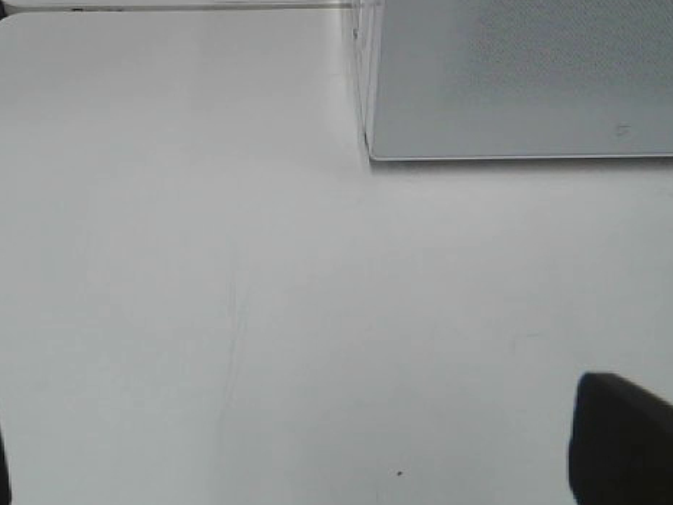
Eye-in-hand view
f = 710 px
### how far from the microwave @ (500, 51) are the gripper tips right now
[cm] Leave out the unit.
40.3

